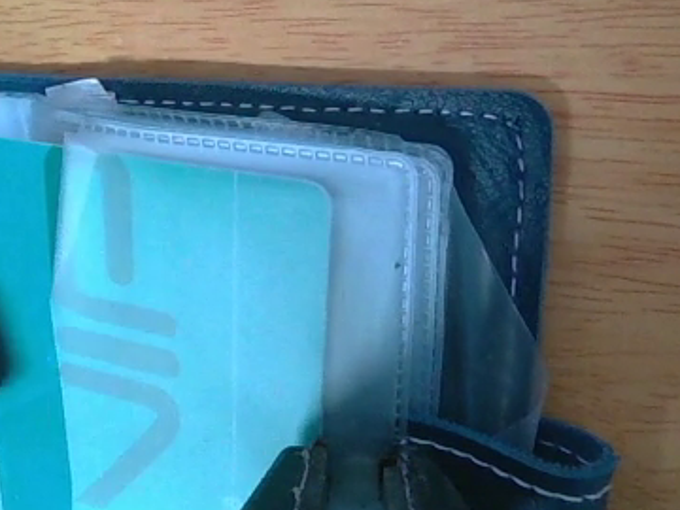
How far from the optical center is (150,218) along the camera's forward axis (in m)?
0.095

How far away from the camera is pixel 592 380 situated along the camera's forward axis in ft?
0.295

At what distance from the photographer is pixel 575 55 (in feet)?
0.261

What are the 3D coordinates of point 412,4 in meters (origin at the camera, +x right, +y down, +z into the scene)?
(0.009, -0.029, 0.086)

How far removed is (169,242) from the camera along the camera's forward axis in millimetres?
95

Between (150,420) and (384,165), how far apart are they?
0.165 ft

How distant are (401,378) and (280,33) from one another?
0.150ft

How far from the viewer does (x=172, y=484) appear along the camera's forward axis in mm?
107

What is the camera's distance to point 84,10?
0.348ft

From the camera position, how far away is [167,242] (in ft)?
0.311

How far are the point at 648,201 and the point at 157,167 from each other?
0.058 meters

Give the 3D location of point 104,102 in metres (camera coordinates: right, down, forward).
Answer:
(-0.033, -0.022, 0.105)

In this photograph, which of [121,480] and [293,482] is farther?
[121,480]

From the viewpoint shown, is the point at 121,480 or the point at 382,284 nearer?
the point at 382,284

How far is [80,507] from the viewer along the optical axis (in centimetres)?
11.6

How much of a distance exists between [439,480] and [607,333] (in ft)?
0.087

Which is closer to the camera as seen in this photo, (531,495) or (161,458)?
(531,495)

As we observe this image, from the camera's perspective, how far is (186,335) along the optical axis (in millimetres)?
98

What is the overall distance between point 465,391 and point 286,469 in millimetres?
23

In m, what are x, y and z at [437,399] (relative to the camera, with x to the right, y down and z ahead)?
(0.012, 0.017, 0.090)

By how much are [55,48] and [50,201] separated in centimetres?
2.6
